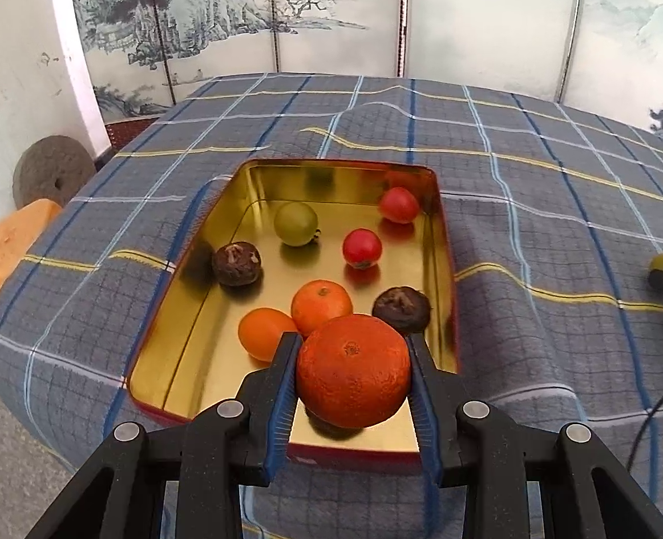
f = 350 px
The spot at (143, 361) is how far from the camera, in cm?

Approximately 17.7 cm.

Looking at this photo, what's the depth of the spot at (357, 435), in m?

Approximately 0.193 m.

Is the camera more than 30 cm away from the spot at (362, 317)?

No.

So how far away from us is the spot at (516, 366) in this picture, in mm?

Approximately 178 mm.

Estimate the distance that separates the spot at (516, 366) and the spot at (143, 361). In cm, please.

Approximately 21.5 cm.

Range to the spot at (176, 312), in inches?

Approximately 8.5 in.

